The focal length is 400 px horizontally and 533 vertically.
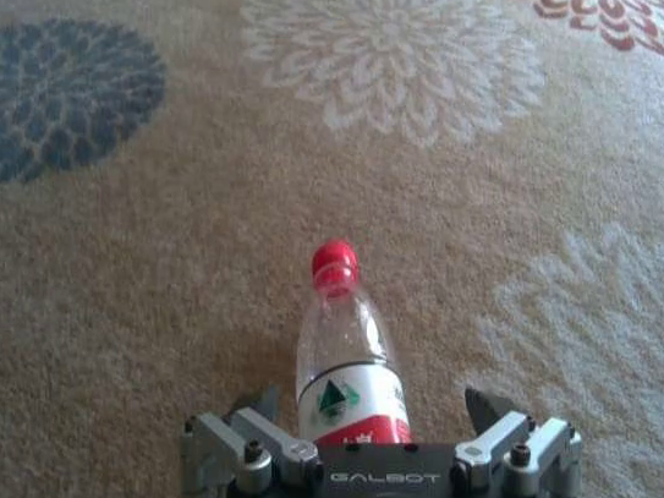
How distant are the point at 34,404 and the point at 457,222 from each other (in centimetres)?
33.5

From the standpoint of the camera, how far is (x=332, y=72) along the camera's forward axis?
0.503 metres

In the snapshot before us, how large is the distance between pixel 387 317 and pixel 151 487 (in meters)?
0.175

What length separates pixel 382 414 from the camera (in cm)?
19.1

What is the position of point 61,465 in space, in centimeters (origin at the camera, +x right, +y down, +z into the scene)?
(-15.3, 9.3, 23.0)

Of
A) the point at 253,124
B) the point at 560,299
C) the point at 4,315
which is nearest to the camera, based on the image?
the point at 4,315

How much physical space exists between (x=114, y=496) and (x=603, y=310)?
0.368 meters

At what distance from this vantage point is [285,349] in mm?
282

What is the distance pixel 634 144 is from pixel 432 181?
0.277 meters

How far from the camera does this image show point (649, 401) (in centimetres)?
27.4

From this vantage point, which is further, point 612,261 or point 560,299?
point 612,261

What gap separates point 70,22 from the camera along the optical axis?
52.4 cm

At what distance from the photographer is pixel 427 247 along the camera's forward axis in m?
0.347

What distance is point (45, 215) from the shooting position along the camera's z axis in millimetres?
338

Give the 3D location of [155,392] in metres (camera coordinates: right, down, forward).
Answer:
(-0.112, 0.069, 0.258)

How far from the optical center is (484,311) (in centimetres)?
31.2

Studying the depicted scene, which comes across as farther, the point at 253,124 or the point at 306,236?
the point at 253,124
